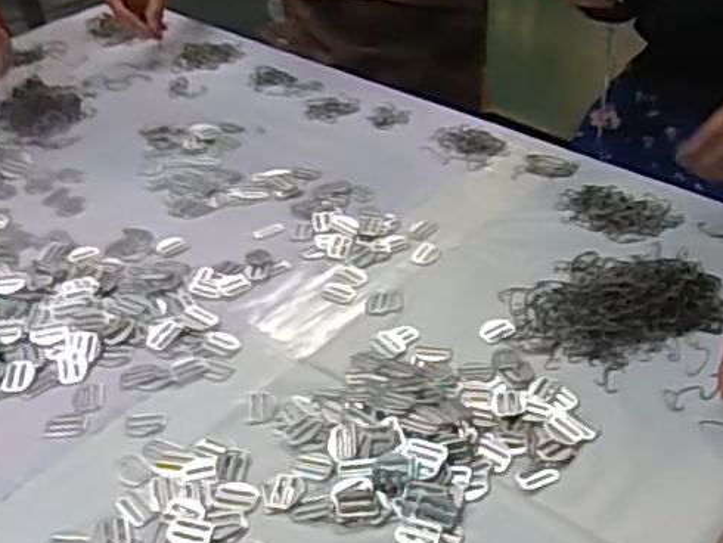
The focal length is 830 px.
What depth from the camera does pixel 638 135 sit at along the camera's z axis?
3.783 feet

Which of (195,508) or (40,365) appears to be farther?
(40,365)

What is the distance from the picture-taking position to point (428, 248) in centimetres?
86.1

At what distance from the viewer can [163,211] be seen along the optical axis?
3.179ft

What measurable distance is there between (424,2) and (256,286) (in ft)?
2.328

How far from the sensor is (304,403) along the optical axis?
0.694 meters

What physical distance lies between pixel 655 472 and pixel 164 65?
37.56 inches

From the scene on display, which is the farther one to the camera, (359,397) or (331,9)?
(331,9)

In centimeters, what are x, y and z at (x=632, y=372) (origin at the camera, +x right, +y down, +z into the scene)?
(23.5, 8.7, 69.6)

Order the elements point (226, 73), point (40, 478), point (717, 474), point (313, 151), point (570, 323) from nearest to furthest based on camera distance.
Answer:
point (717, 474), point (40, 478), point (570, 323), point (313, 151), point (226, 73)

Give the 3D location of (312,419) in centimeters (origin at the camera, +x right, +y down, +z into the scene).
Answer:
(-3.9, 12.1, 67.4)

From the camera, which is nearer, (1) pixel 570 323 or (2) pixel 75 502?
(2) pixel 75 502

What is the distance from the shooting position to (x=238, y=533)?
23.67 inches

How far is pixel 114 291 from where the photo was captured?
839 mm

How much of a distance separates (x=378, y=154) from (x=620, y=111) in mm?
387

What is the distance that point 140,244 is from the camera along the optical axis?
0.922m

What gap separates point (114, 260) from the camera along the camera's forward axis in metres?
0.895

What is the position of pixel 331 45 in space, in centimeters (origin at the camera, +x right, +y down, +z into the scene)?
(-4.2, -35.6, 140.3)

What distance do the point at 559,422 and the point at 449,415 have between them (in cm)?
9.1

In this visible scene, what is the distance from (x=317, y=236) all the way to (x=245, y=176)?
0.168 m

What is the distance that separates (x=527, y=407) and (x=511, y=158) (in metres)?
0.411

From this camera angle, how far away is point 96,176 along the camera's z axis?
1052 mm

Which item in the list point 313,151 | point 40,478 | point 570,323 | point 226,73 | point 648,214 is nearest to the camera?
point 40,478
